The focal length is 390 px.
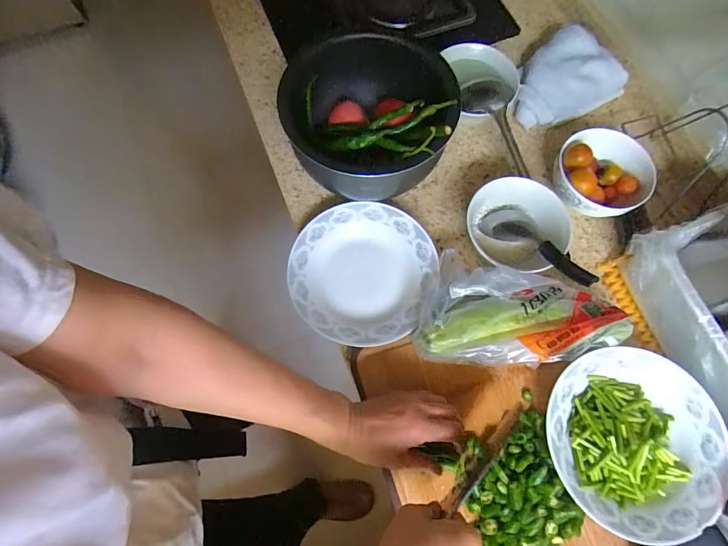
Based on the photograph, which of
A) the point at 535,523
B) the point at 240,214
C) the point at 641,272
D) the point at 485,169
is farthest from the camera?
the point at 240,214

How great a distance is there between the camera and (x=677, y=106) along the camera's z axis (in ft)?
1.791

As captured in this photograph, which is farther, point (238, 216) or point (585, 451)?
point (238, 216)

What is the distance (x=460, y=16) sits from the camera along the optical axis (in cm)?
66.9

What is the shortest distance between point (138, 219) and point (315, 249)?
2.440ft

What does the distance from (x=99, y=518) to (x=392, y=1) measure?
30.62 inches

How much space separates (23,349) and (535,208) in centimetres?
53.7

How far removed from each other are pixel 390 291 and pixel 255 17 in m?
0.561

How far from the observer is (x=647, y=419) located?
443 millimetres

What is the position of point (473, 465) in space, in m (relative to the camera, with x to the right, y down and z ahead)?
(0.124, 0.220, 0.440)

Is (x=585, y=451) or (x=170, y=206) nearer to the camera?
(x=585, y=451)

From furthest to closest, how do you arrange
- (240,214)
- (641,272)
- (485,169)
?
(240,214)
(485,169)
(641,272)

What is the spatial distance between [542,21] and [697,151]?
0.358 metres

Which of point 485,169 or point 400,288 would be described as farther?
point 485,169

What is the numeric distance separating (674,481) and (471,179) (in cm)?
44.3

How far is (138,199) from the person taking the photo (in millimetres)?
1025

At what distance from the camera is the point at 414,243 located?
522 mm

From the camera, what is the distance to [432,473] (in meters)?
0.428

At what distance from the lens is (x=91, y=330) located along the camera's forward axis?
26.1cm

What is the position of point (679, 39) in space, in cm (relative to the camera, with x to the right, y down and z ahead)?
(43.3, -32.1, 53.0)

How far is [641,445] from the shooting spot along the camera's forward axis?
0.414 meters

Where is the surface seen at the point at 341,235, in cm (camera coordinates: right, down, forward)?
(-3.1, -5.3, 53.6)

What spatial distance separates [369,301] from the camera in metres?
0.517
